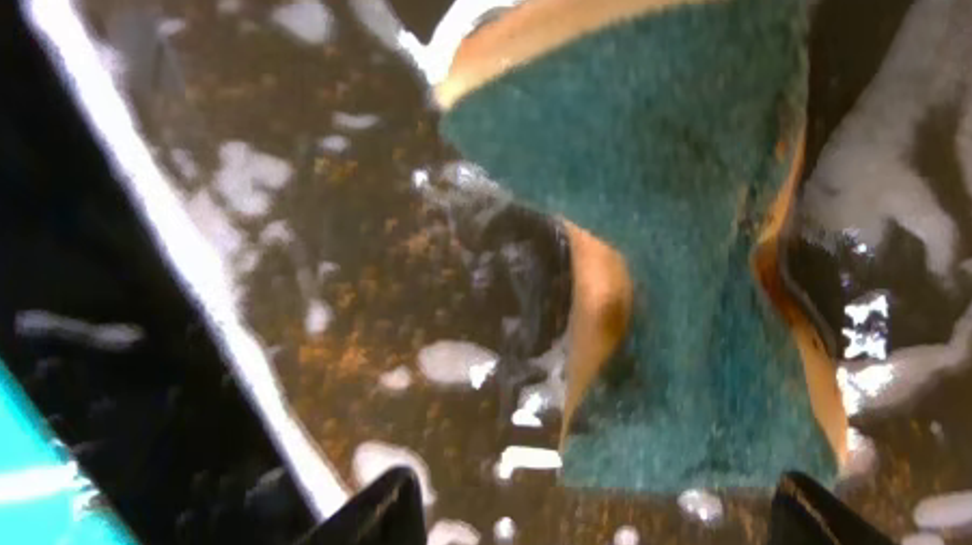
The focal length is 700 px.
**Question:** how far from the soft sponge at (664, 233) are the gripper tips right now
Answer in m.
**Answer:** 0.041

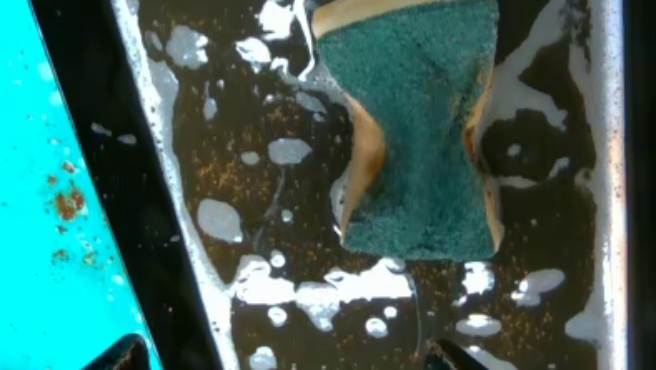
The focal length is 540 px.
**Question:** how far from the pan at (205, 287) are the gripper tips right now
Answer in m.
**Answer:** 0.147

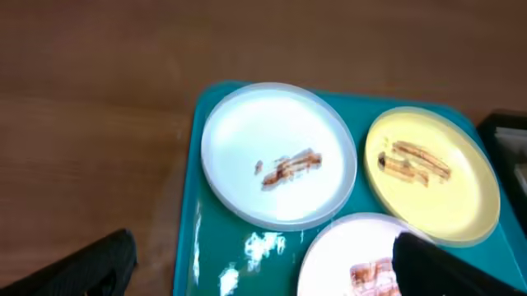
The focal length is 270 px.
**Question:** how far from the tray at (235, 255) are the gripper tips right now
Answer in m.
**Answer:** 0.192

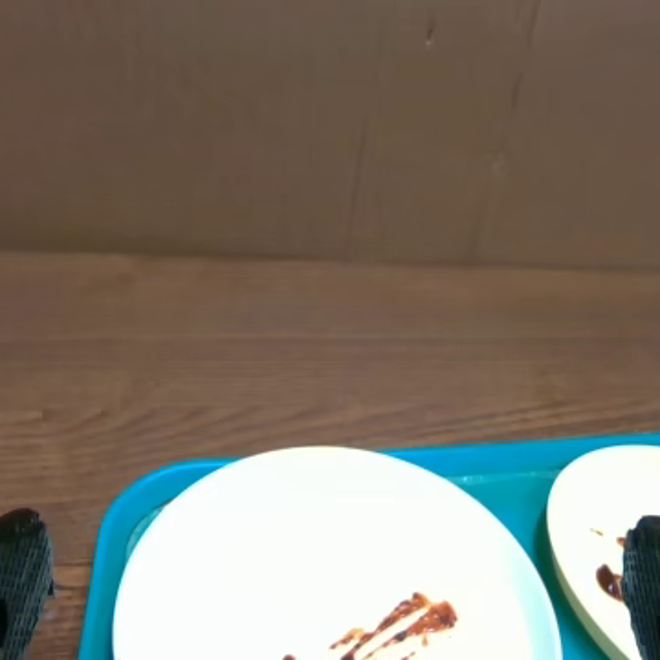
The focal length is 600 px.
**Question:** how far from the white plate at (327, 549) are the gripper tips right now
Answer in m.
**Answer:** 0.215

